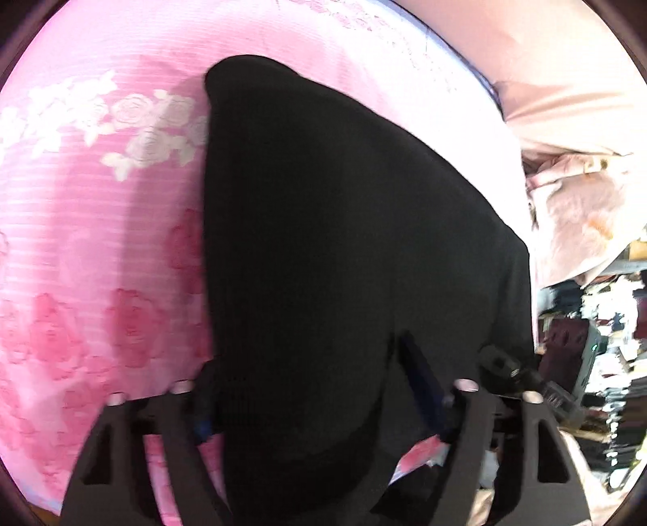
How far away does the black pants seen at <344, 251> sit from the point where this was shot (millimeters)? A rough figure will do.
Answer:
Looks like 110mm.
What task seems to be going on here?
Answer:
The gripper seems to be folding or handling a dark piece of clothing.
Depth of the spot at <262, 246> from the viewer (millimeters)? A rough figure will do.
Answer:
97mm or so.
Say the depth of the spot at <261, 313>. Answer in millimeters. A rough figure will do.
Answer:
95mm or so.
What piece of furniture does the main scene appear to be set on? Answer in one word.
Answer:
Bed
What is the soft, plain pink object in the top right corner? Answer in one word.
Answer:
Pillow
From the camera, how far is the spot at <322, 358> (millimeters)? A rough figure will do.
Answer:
That's 100mm.
